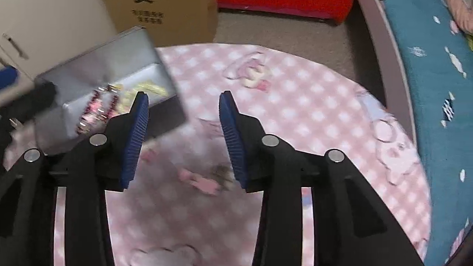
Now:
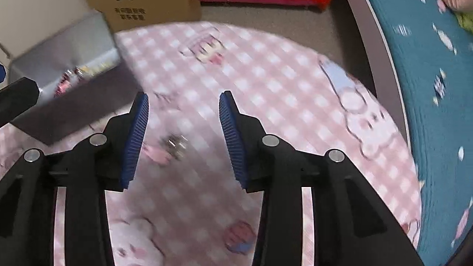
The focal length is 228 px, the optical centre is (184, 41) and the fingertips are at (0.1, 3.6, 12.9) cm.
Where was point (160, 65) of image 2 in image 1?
[203, 88]
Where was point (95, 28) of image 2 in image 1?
[135, 45]
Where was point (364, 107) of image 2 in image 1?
[393, 137]
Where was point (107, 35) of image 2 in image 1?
[148, 54]
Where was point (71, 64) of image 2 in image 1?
[103, 80]
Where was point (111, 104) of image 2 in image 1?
[153, 128]
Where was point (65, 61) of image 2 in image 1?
[96, 76]
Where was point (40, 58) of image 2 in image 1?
[69, 73]
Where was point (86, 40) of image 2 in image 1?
[123, 57]
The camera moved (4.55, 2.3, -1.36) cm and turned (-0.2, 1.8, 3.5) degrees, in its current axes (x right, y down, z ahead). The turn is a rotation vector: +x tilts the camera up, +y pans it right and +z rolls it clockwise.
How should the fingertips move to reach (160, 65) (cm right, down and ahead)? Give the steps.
In image 1: (203, 88)
Lens distortion: small
Corrected for the turn = (203, 88) rotated by (0.2, -1.8, -3.5) degrees = (199, 86)
Disparity in x = 199 - 160 = 39 px
Pixels from centre = 199 - 184 = 15 px
Depth = (focal length × move right - pixels from centre × move ahead) / disparity = (228 × 4.55 - 15 × (-1.36)) / 39 = (1037.4 - (-20.4)) / 39 = 1057.8 / 39 = 27.1 cm
Right of the camera = (x - centre x) × depth / focal length = (160 - 184) × 27.1 / 228 = -2.9 cm
Down from the camera = (y - centre y) × depth / focal length = (65 - 41) × 27.1 / 228 = 2.9 cm
Offset = (right, down, depth) - fingertips = (-2.9, 2.9, 27.1) - (0.1, 3.6, 12.9) = (-3.0, -0.7, 14.2) cm
Is that point where the fingertips would close? no
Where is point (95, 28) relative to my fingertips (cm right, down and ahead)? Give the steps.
In image 1: (135, 45)
Lens distortion: too large to triangulate
Estimated depth ≈ 26.3 cm
Right of the camera ≈ -10.8 cm
Down from the camera ≈ -1.6 cm
Offset = (right, down, depth) - fingertips = (-10.8, -1.6, 26.3) - (0.1, 3.6, 12.9) = (-10.9, -5.2, 13.4) cm
Is that point where the fingertips would close? no
